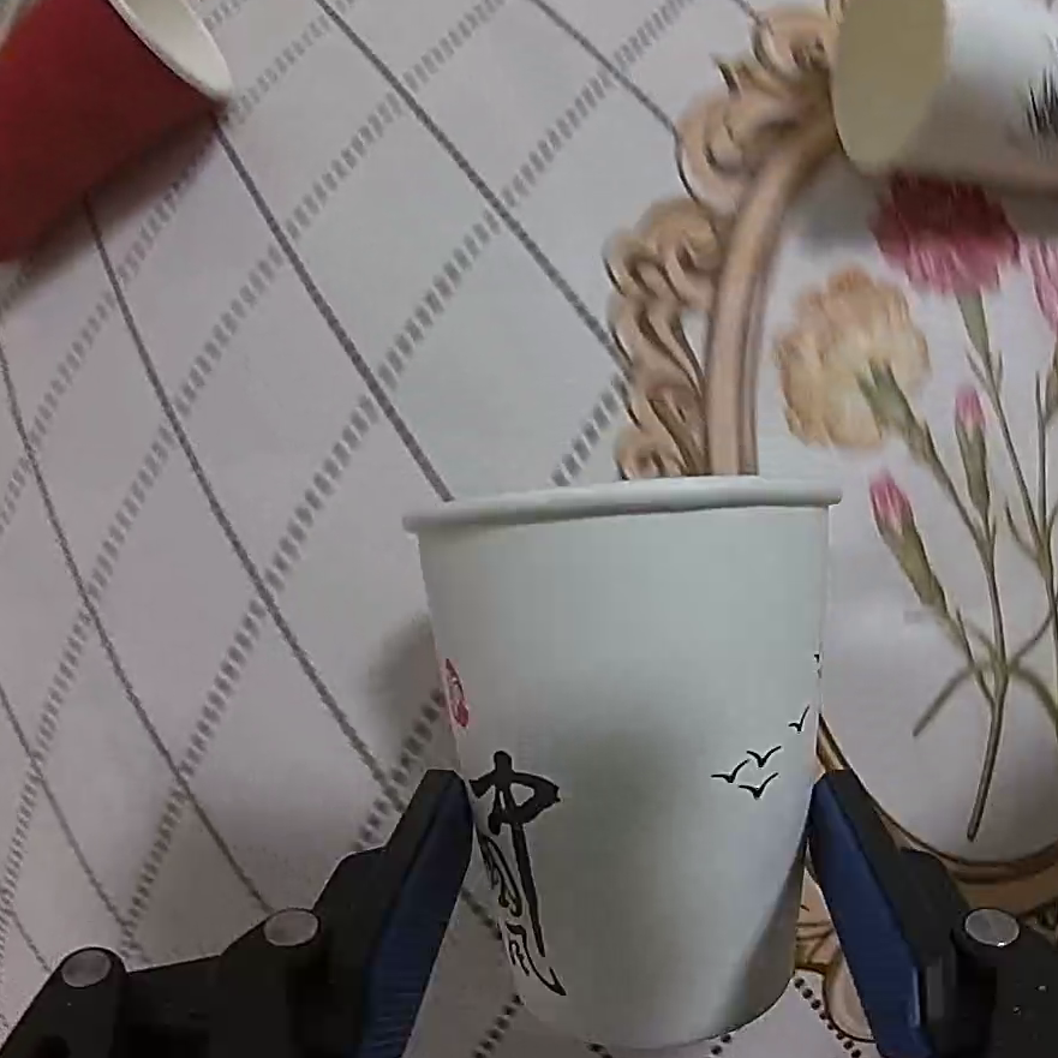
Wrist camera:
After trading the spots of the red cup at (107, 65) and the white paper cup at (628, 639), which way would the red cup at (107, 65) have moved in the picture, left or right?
Right.

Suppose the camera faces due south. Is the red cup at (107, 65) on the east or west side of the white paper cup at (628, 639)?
East.

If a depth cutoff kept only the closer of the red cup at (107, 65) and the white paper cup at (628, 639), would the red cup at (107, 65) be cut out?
Yes.

